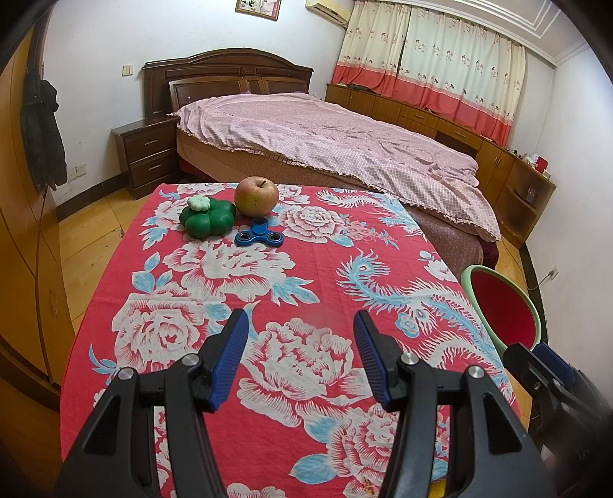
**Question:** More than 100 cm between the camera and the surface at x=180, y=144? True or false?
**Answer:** true

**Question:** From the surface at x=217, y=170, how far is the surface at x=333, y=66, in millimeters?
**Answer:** 2828 mm

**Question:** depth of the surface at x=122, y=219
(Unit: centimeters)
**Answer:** 116.4 cm

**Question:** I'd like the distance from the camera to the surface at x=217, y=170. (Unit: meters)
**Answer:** 1.223 m

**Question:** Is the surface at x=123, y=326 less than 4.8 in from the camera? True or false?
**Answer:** false

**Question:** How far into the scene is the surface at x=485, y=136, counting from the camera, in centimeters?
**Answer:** 208.3 cm

